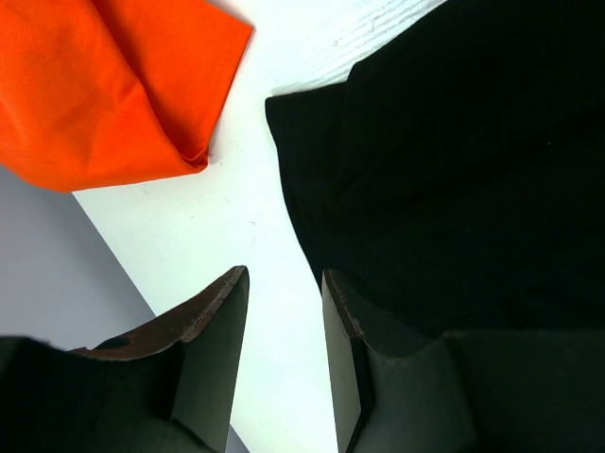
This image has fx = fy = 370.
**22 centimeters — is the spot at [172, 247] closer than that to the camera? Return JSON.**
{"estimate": false}

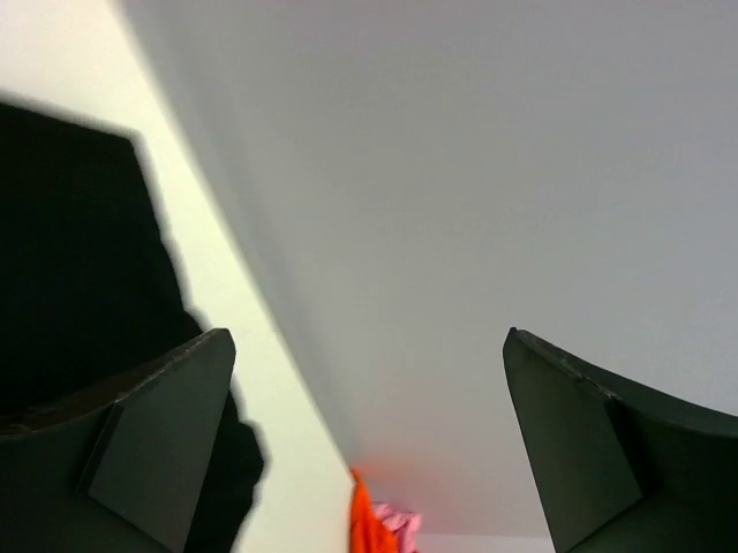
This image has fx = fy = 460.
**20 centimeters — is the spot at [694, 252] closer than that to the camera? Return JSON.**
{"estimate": false}

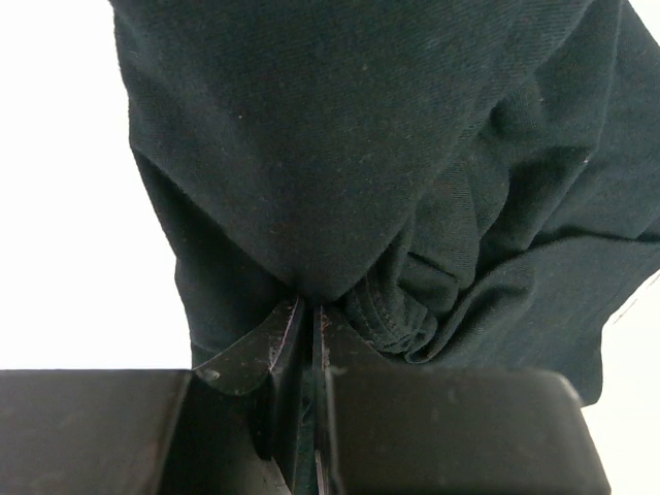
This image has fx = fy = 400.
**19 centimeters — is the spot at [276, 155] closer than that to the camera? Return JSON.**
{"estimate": true}

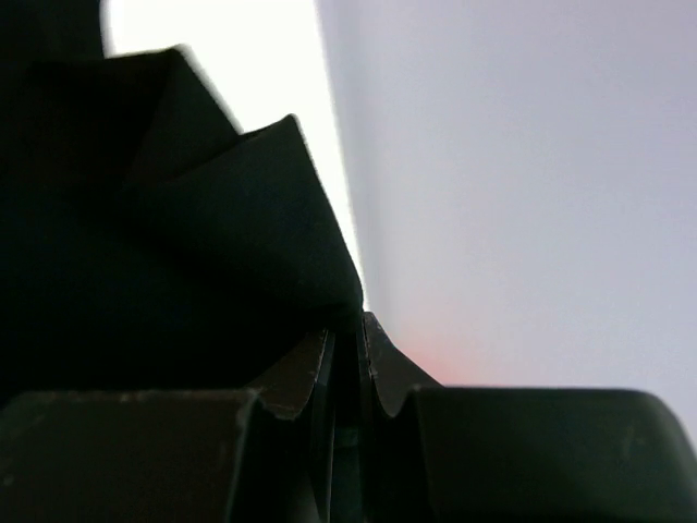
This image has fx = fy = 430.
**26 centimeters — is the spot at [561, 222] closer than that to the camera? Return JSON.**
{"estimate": false}

